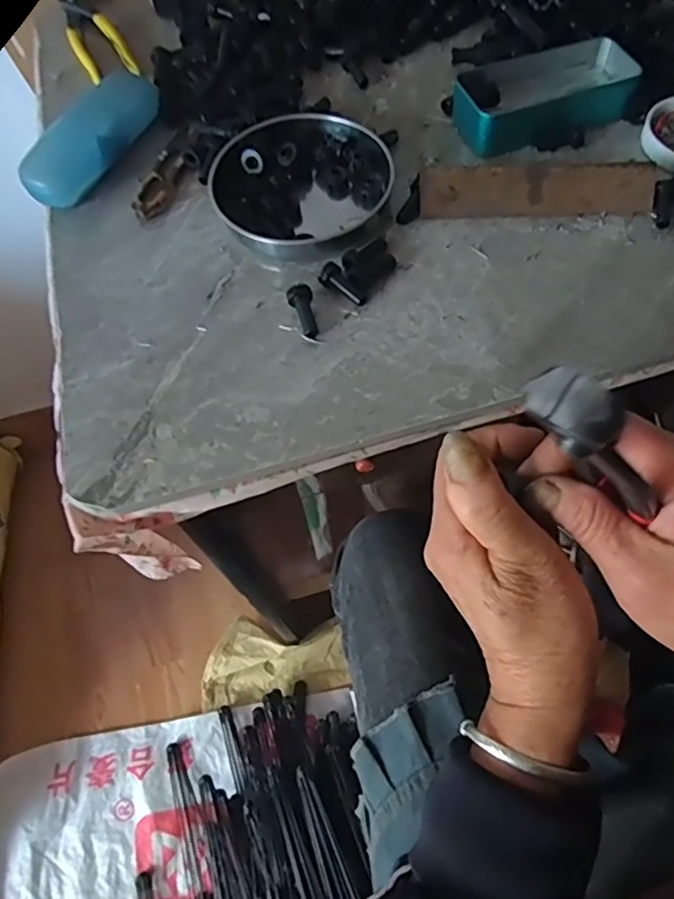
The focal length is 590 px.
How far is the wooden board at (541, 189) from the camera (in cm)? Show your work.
Edge pixels: (420, 189), (655, 189)
Actual size ≈ 18.2 cm
Size in the image = 655 - 420 = 235 px
Depth = focal length * actual size / size in the image = 590 * 18.2 / 235 = 45.7 cm
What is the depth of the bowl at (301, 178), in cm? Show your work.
Edge pixels: (206, 187), (393, 187)
Actual size ≈ 14.7 cm
Size in the image = 393 - 206 = 187 px
Depth = focal length * actual size / size in the image = 590 * 14.7 / 187 = 46.4 cm
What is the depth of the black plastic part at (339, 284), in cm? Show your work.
Edge pixels: (320, 271), (367, 299)
Actual size ≈ 3.9 cm
Size in the image = sqrt((367 - 320)^2 + (299 - 271)^2) = 55 px
Depth = focal length * actual size / size in the image = 590 * 3.9 / 55 = 41.8 cm
